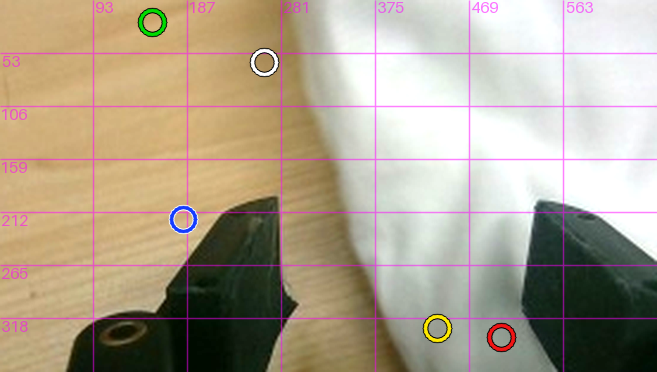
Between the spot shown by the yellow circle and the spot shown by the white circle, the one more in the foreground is the spot shown by the yellow circle.
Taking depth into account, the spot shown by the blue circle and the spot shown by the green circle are 80 mm apart.
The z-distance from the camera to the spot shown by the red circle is 102 mm.
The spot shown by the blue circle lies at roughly 140 mm from the camera.
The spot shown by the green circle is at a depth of 183 mm.
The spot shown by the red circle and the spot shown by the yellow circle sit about 14 mm from each other.
